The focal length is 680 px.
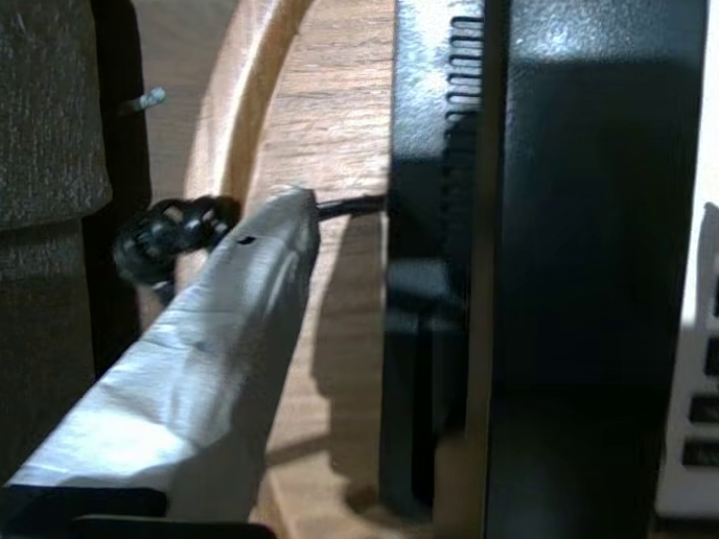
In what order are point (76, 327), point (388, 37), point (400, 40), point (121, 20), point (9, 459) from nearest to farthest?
point (400, 40) → point (388, 37) → point (9, 459) → point (76, 327) → point (121, 20)

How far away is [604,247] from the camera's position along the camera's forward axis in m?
0.110

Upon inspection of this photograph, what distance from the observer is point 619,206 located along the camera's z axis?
4.26 inches

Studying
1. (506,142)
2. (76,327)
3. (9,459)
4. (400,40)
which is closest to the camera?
(506,142)

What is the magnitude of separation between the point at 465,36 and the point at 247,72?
75 mm

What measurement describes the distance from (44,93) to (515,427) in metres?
0.602

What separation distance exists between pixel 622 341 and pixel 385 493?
0.286 ft

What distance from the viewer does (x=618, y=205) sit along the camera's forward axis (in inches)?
4.26

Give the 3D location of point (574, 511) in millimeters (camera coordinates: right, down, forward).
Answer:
(39, 44, 119)

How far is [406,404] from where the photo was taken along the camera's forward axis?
16.6 centimetres

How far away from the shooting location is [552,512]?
119 millimetres

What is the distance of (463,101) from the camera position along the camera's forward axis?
0.148 meters

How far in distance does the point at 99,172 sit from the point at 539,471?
662mm

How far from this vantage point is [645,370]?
112 mm

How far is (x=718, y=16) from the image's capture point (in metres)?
0.136

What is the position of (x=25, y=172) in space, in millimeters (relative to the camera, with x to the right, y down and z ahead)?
(-265, -79, 586)

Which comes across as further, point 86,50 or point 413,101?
point 86,50

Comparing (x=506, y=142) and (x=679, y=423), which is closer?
(x=506, y=142)

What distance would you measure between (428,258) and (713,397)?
0.080 m

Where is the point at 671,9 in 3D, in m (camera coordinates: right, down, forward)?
(0.051, -0.043, 0.102)

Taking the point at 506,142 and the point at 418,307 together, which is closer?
the point at 506,142

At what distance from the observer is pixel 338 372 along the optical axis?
0.676 ft
